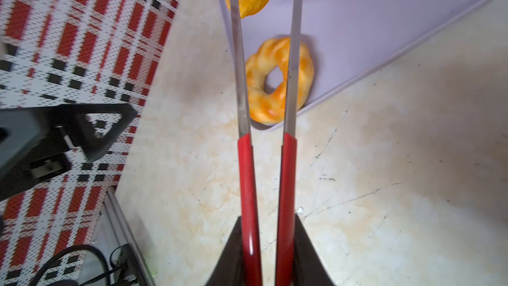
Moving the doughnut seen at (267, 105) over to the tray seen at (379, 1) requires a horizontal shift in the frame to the right.
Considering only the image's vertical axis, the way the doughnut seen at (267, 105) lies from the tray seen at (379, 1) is down.
